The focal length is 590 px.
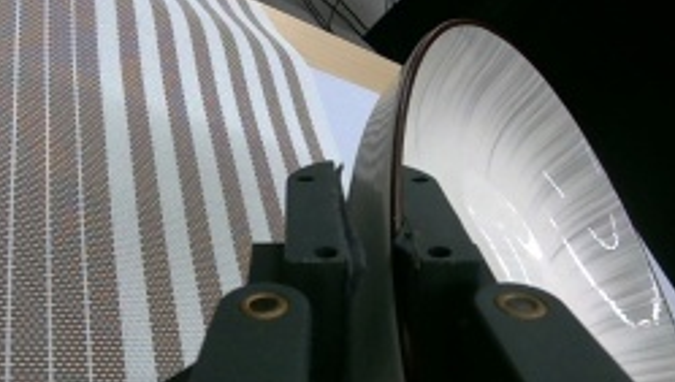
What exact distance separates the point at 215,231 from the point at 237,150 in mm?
58

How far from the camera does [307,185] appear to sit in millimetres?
109

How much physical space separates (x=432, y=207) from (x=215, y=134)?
22.6cm

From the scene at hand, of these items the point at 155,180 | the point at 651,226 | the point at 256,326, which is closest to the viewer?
the point at 256,326

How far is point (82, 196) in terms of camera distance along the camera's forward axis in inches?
8.99

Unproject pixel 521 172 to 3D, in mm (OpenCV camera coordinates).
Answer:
(60, -6, 194)

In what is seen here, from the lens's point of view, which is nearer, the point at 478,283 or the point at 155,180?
the point at 478,283

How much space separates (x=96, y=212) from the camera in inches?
8.98

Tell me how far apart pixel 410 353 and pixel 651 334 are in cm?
16.5

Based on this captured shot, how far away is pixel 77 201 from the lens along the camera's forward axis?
0.738 ft

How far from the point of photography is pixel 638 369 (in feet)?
0.660

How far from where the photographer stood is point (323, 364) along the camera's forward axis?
0.265ft

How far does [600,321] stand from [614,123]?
132.3 cm

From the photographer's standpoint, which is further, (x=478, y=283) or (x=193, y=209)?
(x=193, y=209)

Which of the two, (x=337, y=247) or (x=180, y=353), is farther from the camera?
(x=180, y=353)

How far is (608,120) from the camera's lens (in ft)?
4.588

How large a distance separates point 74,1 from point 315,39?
0.235 meters

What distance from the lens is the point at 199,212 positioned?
0.865 feet

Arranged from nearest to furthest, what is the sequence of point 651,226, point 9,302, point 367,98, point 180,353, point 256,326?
1. point 256,326
2. point 9,302
3. point 180,353
4. point 367,98
5. point 651,226

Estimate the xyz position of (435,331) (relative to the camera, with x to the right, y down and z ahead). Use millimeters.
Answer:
(13, 19, 79)

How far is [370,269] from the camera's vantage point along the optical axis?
0.287ft

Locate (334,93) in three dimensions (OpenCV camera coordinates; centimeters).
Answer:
(-0.2, -6.8, 40.8)
